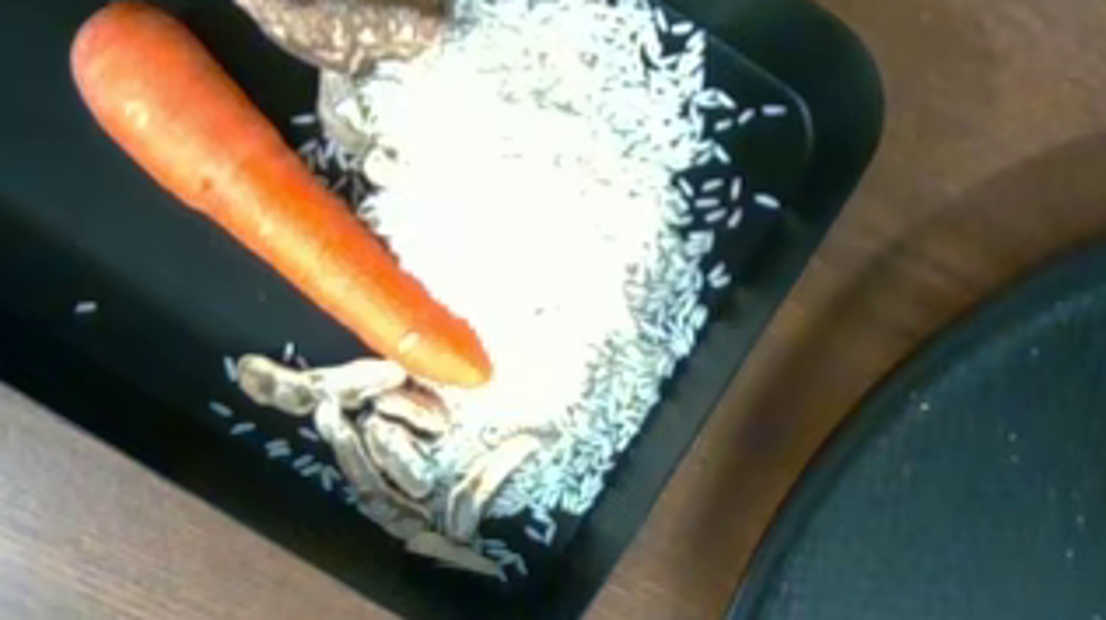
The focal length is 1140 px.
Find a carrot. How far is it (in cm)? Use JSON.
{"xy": [166, 99], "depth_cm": 28.3}
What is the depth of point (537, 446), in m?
0.326
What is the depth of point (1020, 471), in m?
0.339
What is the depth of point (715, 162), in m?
0.321
